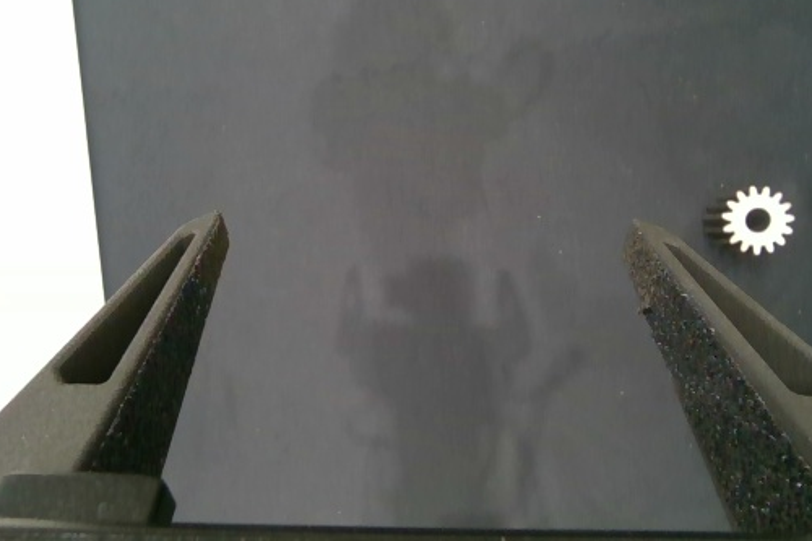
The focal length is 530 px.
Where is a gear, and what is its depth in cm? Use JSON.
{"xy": [747, 221], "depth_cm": 33.4}
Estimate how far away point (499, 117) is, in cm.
36.4
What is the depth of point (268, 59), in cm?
37.8
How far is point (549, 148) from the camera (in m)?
0.361
